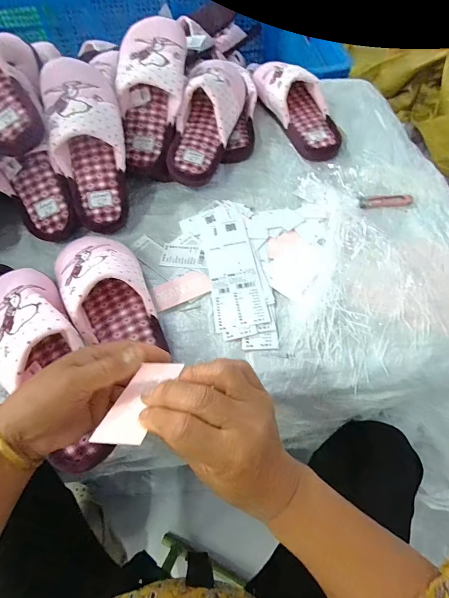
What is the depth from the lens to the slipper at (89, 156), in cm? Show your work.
Edge pixels: (74, 59), (98, 233)
Physical size across the line of sight: about 26.2 cm
Size in the image = sqrt((98 - 74)^2 + (233 - 59)^2) = 176 px
Focal length: about 340 px
Distance from the camera = focal length * physical size / size in the image = 340 * 26.2 / 176 = 50.6 cm
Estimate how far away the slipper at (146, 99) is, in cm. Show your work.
Edge pixels: (159, 15), (136, 175)
Physical size across the line of sight: about 26.3 cm
Size in the image = sqrt((159 - 136)^2 + (175 - 15)^2) = 162 px
Distance from the camera = focal length * physical size / size in the image = 340 * 26.3 / 162 = 55.2 cm
